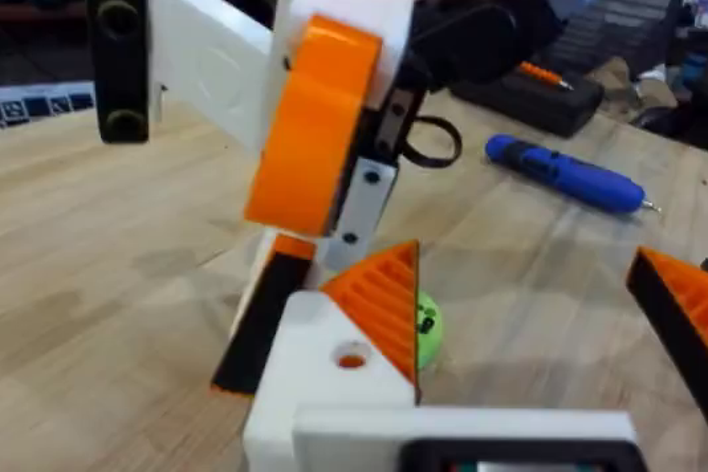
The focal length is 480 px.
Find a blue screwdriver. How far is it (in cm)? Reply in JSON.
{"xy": [566, 174], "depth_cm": 59.5}
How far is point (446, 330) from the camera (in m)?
0.387
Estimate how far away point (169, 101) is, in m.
0.630
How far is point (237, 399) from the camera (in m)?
0.306
